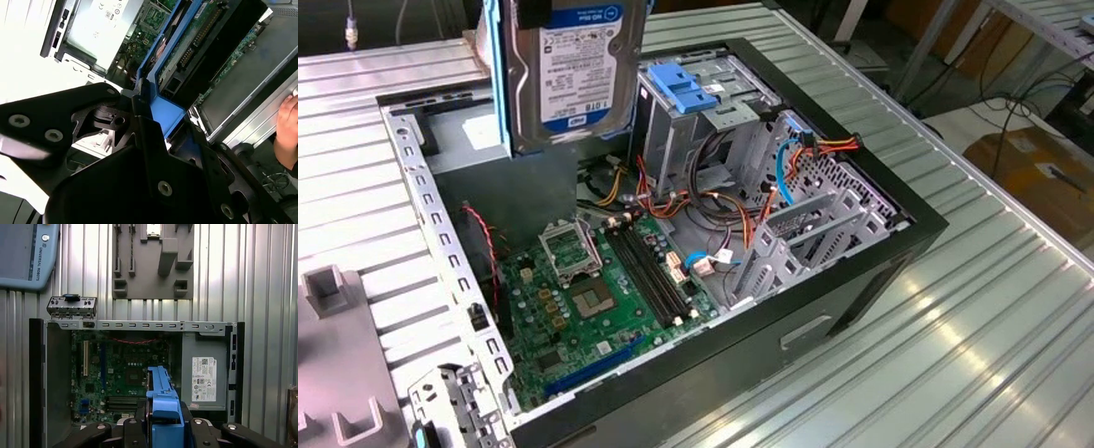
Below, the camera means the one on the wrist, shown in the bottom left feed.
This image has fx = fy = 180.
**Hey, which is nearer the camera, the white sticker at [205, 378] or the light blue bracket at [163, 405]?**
the light blue bracket

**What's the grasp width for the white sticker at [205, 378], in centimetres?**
4.2 centimetres

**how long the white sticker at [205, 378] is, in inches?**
3.1 inches

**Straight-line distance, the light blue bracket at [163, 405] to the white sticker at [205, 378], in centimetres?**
21.5 centimetres

